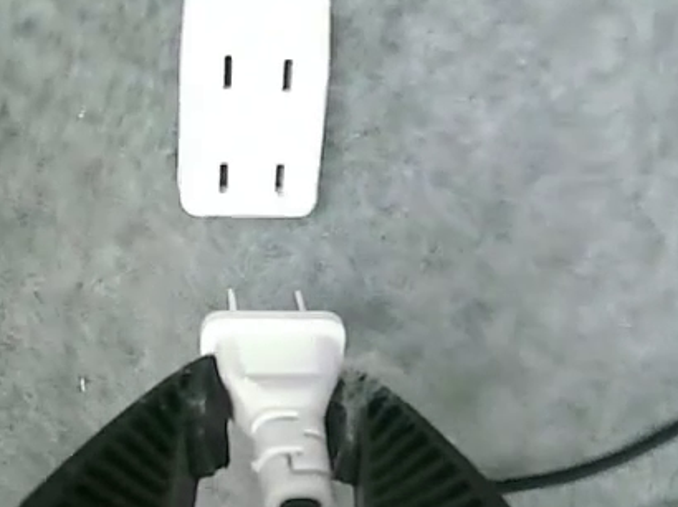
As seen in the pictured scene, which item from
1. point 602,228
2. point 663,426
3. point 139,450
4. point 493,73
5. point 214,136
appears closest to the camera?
point 139,450

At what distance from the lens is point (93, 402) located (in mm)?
196

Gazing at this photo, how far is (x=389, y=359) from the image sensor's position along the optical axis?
0.687 ft

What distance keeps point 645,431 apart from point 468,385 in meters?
0.07

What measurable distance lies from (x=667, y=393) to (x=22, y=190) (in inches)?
7.76

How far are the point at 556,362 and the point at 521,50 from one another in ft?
0.31

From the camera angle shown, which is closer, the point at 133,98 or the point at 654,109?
the point at 133,98

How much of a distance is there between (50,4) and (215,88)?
0.132 feet

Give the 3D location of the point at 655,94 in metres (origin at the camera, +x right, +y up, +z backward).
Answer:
(0.081, 0.041, -0.194)

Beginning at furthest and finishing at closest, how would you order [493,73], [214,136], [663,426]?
1. [663,426]
2. [493,73]
3. [214,136]

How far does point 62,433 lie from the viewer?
0.648ft

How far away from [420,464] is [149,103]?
106 mm

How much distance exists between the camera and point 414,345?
20.9cm

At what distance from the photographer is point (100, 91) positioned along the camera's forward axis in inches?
6.52

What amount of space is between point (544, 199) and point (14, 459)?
6.21 inches

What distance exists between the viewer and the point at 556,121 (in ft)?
0.63

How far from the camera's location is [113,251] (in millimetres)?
180

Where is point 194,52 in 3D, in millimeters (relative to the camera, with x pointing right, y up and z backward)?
(-29, 40, -150)

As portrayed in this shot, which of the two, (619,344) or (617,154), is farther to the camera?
(619,344)

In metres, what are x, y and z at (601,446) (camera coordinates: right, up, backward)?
(0.084, -0.062, -0.240)

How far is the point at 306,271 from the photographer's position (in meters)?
0.19

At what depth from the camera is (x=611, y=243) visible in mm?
209

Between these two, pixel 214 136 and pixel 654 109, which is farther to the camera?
pixel 654 109
